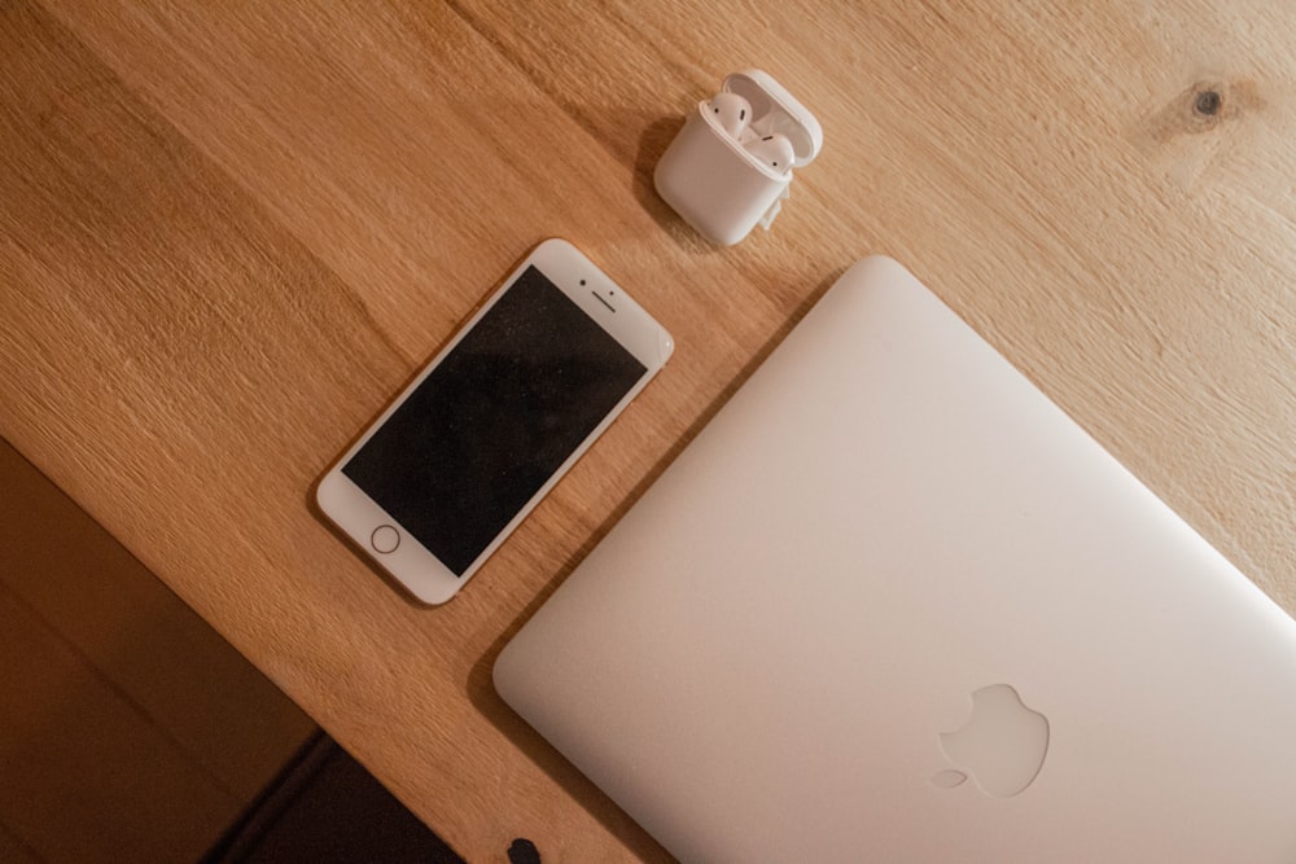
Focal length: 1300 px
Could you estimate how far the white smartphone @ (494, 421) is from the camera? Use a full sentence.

From the lens, the white smartphone @ (494, 421) is about 49.9 cm away.

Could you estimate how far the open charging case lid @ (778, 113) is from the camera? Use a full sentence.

From the lens, the open charging case lid @ (778, 113) is about 48.9 cm away.

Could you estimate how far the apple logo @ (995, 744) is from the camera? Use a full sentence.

From the lens, the apple logo @ (995, 744) is about 47.5 cm away.

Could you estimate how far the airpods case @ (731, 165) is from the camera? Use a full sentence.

From the lens, the airpods case @ (731, 165) is about 48.2 cm away.

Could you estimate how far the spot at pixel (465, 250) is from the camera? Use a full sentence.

From the lens, the spot at pixel (465, 250) is about 50.8 cm away.

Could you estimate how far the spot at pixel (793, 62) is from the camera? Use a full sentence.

From the lens, the spot at pixel (793, 62) is about 51.6 cm away.

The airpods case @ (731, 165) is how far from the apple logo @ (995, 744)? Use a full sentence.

Measured in 3D, the distance from the apple logo @ (995, 744) to the airpods case @ (731, 165) is 23.3 cm.

